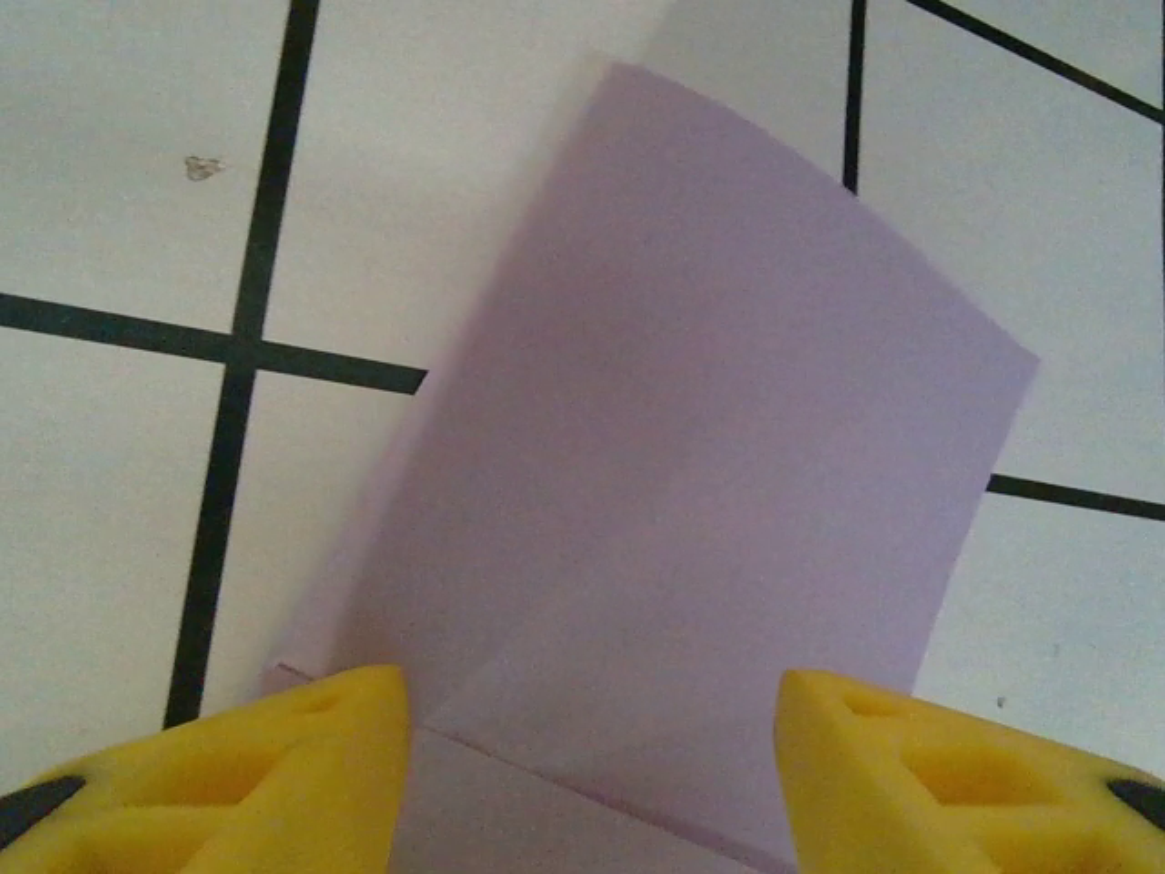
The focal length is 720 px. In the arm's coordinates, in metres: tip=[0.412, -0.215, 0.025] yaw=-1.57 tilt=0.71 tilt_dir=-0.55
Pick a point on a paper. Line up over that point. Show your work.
Paper: at (710, 456)
Going straight down, the gripper lands at: (546, 681)
Error right in the image ≈ 0.029 m
Error up in the image ≈ 0.035 m
Image right, in the arm's axes = (cos(yaw), sin(yaw)) = (cos(-1.57), sin(-1.57)) = (0.001, -1.000)
Image up, in the arm's axes = (-sin(yaw), cos(yaw)) = (1.000, 0.001)
Move = error right × image right + error up × image up = 0.029 × (0.001, -1.000) + 0.035 × (1.000, 0.001) = (0.035, -0.029) m
New position = tip + move = (0.412, -0.215) + (0.035, -0.029) = (0.447, -0.244) m
Length of the move = √(0.035² + (-0.029)²) = 0.045 m
Lined up before the move (within 0.02 m)? 0.045 ≥ 0.02, so no
